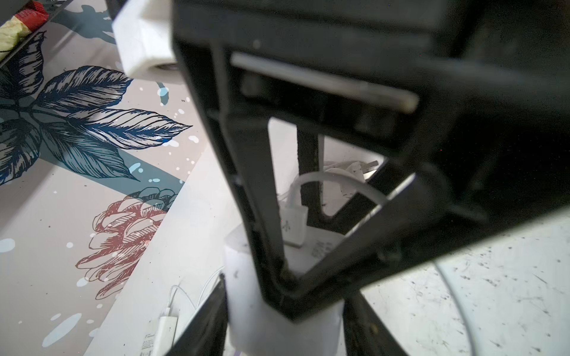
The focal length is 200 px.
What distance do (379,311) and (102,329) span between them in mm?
558

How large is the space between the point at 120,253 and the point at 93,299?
0.100 metres

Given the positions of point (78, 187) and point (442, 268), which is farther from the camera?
point (78, 187)

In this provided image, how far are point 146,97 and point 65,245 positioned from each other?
1.139ft

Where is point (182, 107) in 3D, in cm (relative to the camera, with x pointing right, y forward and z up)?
(-28.3, 55.9, 17.2)

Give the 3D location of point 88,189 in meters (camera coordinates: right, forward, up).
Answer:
(-0.429, 0.439, -0.033)

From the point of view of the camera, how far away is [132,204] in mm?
495

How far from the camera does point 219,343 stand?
80 millimetres

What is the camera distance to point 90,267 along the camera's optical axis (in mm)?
448

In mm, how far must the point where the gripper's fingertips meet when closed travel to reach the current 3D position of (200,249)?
319

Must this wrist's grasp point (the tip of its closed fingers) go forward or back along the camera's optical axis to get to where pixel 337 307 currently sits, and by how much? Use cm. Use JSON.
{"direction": "back", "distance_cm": 2.1}

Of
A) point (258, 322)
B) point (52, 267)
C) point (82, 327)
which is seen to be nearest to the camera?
point (258, 322)

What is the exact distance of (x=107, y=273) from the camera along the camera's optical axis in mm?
469

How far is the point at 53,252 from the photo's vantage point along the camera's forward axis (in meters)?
0.409

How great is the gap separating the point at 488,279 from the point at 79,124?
66.9 cm

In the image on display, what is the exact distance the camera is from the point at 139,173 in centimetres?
50.1

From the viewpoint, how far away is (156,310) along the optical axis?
35.5 centimetres

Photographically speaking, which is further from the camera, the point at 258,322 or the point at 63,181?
the point at 63,181

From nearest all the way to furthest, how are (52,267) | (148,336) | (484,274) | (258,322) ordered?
(258,322)
(484,274)
(148,336)
(52,267)

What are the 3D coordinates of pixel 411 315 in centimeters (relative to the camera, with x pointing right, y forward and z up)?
(10.7, 16.7, -11.1)

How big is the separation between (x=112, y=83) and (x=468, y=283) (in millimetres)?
668

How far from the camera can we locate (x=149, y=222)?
522 mm

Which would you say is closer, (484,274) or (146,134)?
(484,274)

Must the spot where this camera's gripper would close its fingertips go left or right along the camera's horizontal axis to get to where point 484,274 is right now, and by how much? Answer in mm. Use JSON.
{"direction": "right", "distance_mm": 157}

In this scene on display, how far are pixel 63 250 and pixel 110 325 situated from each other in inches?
6.95

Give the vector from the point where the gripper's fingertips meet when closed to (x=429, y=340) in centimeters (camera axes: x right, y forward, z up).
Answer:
(11.4, 6.1, -7.0)

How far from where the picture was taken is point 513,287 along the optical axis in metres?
0.144
